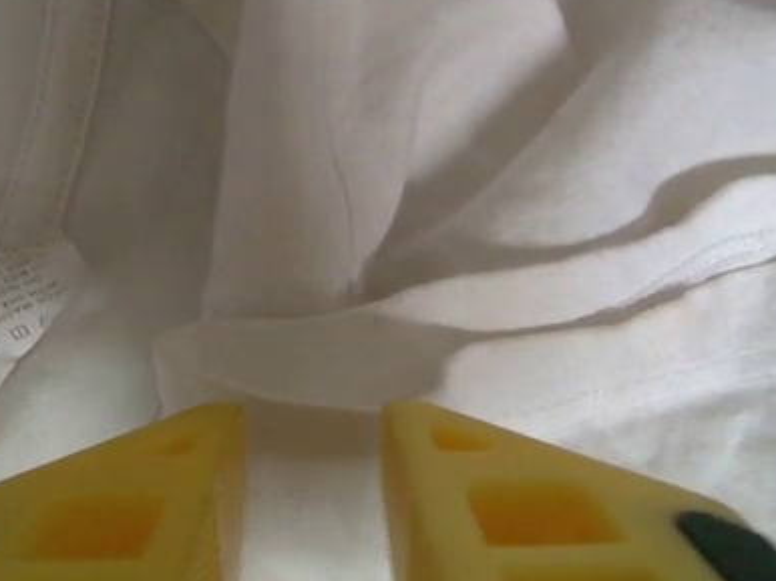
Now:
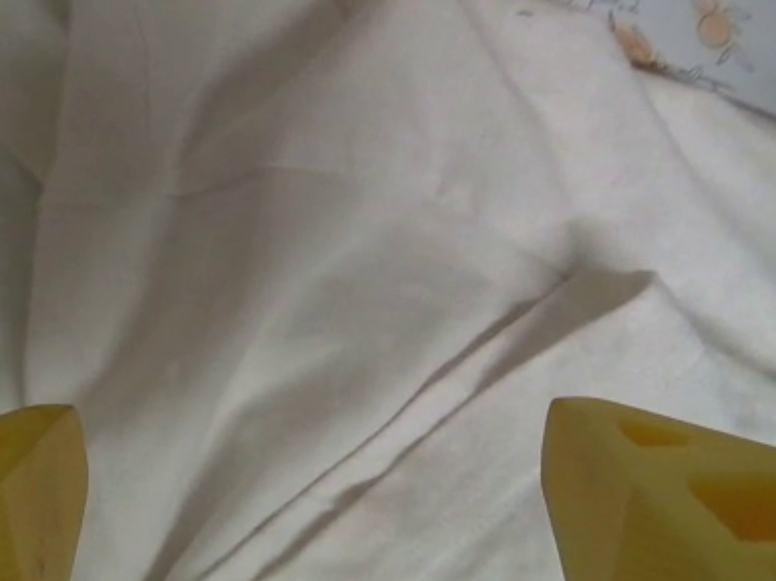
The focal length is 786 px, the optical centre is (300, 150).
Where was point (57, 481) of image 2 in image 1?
on the gripper
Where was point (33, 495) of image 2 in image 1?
on the gripper
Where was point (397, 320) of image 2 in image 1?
hidden
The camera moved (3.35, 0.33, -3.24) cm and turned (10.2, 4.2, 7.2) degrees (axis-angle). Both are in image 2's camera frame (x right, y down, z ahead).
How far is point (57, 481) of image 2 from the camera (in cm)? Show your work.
Match in image 1: it moves with the camera, so can't triangulate
Depth ~ 8.4 cm
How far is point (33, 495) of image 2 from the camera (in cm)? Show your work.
Match in image 1: it moves with the camera, so can't triangulate
Depth ~ 7.8 cm
